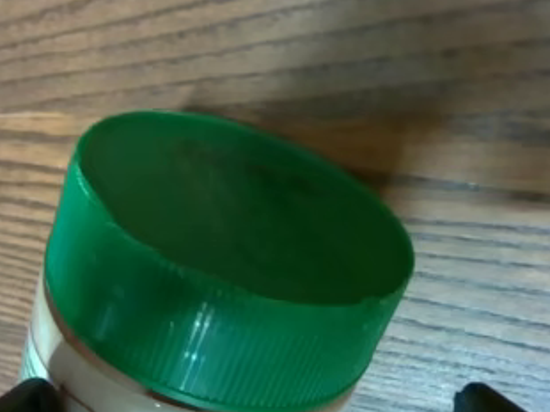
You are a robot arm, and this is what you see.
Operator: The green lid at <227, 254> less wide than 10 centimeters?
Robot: Yes.
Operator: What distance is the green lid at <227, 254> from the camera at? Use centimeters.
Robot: Measured from the camera, the green lid at <227, 254> is 8.5 centimeters away.
